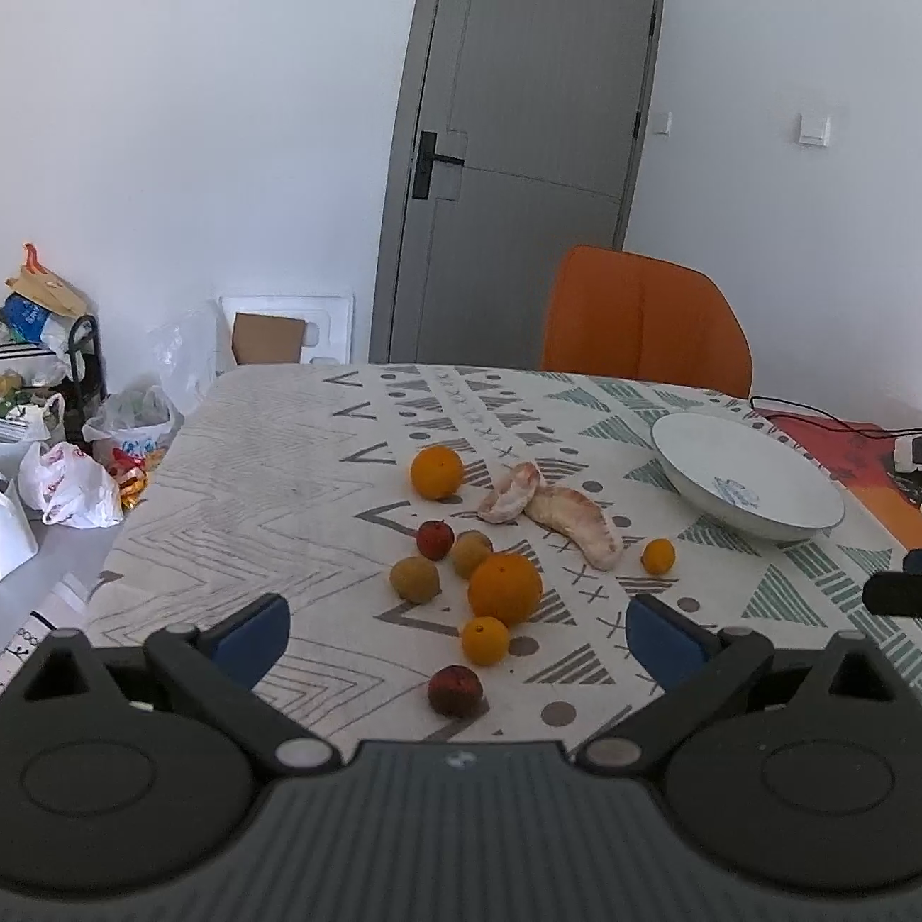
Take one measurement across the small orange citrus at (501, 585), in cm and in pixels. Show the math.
Real size ≈ 4.0 cm
Edge pixels: (470, 577), (540, 597)
Size in the image = √((540 - 470)² + (597 - 577)²) = 73 px
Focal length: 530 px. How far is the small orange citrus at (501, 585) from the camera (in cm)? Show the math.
Distance from the camera = focal length · real size / size in the image = 530 · 4.0 / 73 = 29.0 cm
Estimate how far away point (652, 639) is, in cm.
11.8
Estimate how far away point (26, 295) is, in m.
1.213
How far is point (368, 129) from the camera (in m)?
1.415
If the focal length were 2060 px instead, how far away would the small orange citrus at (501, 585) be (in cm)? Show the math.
Distance from the camera = focal length · real size / size in the image = 2060 · 4.0 / 73 = 112.9 cm
